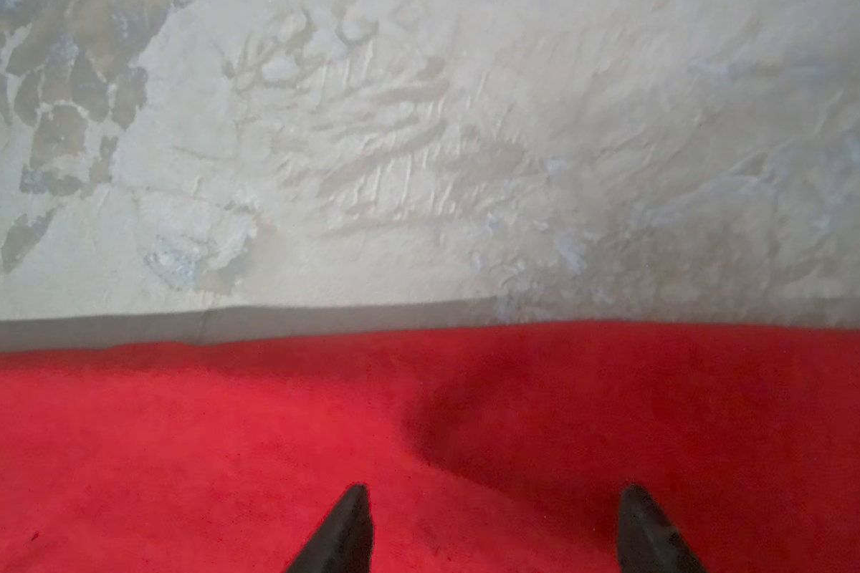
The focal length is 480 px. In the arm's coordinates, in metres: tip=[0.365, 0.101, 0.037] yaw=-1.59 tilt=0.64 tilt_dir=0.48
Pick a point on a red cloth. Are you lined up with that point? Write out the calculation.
Red cloth: pixel (67, 508)
Where the gripper would land, going straight down: (514, 496)
Offset right in the image ~ -0.151 m
Offset up in the image ~ -0.021 m
Image right, in the arm's axes = (cos(yaw), sin(yaw)) = (cos(-1.59), sin(-1.59)) = (-0.019, -1.000)
Image up, in the arm's axes = (-sin(yaw), cos(yaw)) = (1.000, -0.019)
Move = offset right * image right + offset up * image up = -0.151 * (-0.019, -1.000) + (-0.021) * (1.000, -0.019) = (-0.018, 0.151) m
Target = tip + move = (0.365, 0.101) + (-0.018, 0.151) = (0.347, 0.252) m
Length of the move = sqrt((-0.018)**2 + 0.151**2) = 0.152 m
Lined up (within 0.02 m)? 0.152 >= 0.02, so no
